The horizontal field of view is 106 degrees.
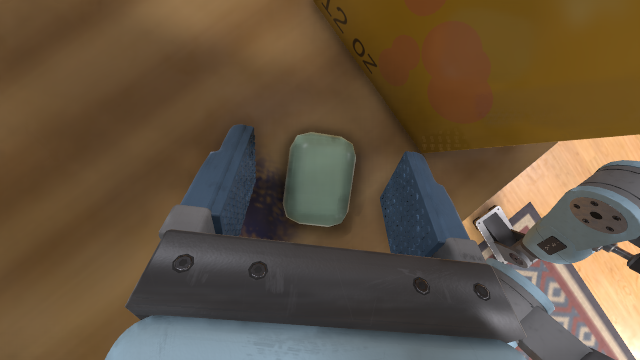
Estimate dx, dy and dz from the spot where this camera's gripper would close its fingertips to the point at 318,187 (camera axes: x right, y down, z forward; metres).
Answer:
(-0.004, 0.011, 0.003)

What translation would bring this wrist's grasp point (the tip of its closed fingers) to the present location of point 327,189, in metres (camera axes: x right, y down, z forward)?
(0.001, 0.012, 0.003)

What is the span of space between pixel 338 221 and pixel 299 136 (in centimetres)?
5.4

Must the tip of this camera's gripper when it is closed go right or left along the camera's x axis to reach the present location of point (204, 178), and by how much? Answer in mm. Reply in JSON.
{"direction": "left", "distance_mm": 44}

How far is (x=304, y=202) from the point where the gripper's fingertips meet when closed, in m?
0.023

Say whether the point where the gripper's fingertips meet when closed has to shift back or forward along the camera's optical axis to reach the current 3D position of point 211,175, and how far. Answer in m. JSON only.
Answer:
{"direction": "back", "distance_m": 0.044}

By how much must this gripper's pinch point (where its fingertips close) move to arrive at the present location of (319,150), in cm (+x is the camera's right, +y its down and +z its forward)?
(-0.3, -0.9, 0.1)

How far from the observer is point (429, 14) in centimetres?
8.7

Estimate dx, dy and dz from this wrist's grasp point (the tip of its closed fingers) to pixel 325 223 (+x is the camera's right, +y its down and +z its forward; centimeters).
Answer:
(0.0, 3.2, 0.7)

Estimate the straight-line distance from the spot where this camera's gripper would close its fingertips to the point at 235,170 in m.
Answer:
0.053

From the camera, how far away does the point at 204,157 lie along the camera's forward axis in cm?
14.9

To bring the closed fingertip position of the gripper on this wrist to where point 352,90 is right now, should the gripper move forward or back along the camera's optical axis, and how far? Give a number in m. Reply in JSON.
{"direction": "forward", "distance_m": 0.025}

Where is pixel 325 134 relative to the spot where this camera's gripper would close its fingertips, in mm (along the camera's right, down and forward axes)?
(0, -20, 12)

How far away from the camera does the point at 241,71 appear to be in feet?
0.487

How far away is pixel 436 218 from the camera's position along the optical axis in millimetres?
93

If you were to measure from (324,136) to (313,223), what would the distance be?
0.166ft

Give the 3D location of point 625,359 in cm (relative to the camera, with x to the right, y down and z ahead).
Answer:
(140.4, 82.5, 111.0)

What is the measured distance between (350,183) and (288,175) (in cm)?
3.6

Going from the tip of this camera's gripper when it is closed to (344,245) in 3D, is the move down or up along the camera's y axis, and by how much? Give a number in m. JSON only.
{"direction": "down", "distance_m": 0.051}

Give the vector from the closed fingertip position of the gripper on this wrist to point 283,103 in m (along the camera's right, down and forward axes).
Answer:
(-0.026, -0.041, 0.021)
